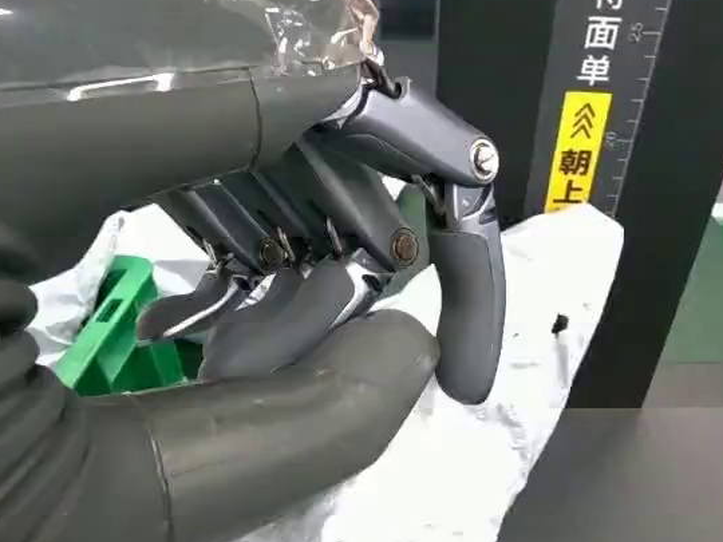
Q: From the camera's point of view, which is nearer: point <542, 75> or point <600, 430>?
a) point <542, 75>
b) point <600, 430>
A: a)
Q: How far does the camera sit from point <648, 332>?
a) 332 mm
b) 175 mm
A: a)
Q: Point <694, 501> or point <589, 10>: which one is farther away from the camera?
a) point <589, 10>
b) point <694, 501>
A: b)
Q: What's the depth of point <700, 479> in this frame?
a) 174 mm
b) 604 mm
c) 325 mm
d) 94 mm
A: c)
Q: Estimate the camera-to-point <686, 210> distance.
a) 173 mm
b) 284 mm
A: b)
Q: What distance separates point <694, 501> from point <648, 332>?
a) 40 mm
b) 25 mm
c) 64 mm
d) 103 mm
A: d)
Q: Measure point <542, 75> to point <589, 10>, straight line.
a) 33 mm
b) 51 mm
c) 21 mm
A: a)
